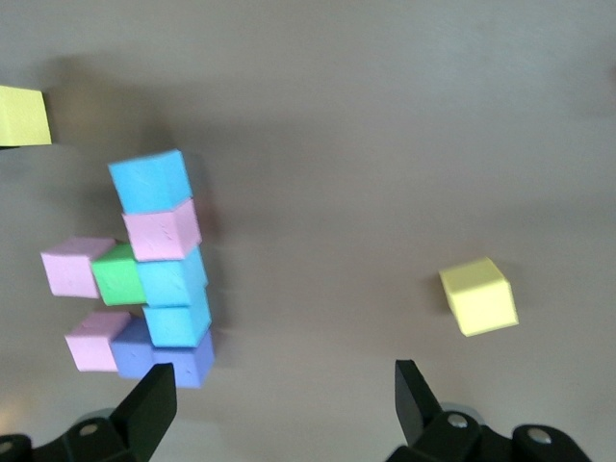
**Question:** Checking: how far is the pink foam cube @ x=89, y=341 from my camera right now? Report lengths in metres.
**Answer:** About 0.512 metres from the camera.

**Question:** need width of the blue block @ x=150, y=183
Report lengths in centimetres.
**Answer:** Roughly 8.0 centimetres.

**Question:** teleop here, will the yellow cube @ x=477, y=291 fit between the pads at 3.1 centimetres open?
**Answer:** no

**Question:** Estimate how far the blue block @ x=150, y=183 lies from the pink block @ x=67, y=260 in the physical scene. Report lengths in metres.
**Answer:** ~0.170 metres

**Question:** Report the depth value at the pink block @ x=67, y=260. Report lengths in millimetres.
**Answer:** Approximately 476 millimetres.

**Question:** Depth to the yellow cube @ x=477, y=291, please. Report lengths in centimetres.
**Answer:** It's about 42.2 centimetres away.

